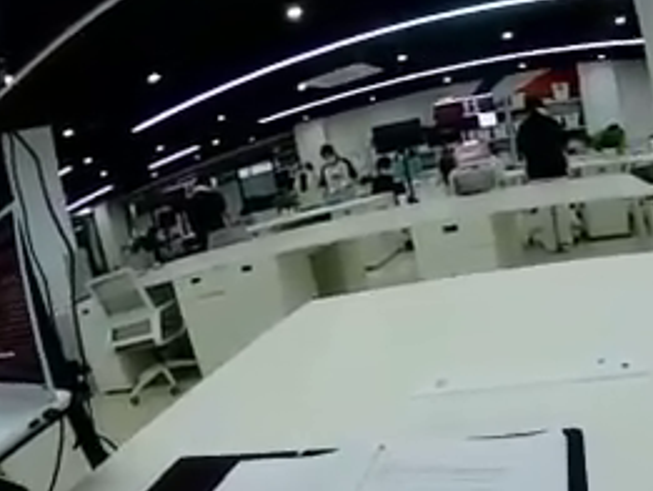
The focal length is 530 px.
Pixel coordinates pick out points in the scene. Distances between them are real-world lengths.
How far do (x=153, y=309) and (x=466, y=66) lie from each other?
4.60 meters

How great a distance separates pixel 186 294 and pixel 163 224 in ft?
9.01

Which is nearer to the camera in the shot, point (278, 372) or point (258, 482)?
point (258, 482)

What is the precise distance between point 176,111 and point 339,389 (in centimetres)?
587.2

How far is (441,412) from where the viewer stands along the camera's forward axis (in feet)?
1.82

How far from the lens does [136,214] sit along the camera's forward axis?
237.64 inches

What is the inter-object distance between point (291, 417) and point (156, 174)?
599.8cm

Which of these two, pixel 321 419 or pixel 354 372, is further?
pixel 354 372

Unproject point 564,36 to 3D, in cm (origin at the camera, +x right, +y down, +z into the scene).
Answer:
(268.1, -269.9, 565.7)

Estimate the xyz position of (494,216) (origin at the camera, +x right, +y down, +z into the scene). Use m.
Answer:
(0.781, -0.152, 2.420)

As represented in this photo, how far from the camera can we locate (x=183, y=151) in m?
6.18

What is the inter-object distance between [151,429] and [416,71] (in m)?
5.99

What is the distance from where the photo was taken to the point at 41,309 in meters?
0.61

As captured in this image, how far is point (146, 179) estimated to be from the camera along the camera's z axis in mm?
6187

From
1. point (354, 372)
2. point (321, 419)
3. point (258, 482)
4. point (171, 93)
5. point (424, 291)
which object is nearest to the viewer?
point (258, 482)

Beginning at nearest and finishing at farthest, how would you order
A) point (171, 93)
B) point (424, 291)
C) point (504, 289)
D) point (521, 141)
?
point (504, 289) < point (424, 291) < point (521, 141) < point (171, 93)

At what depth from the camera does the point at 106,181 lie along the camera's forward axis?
19.896 ft

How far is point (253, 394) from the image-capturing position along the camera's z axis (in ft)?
2.57

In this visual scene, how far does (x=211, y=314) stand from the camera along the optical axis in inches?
118.54

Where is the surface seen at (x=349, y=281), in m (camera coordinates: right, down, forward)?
(0.159, 0.254, 3.713)

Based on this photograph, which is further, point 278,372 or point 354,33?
point 354,33

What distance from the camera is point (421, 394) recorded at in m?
0.62

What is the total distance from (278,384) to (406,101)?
19.086ft
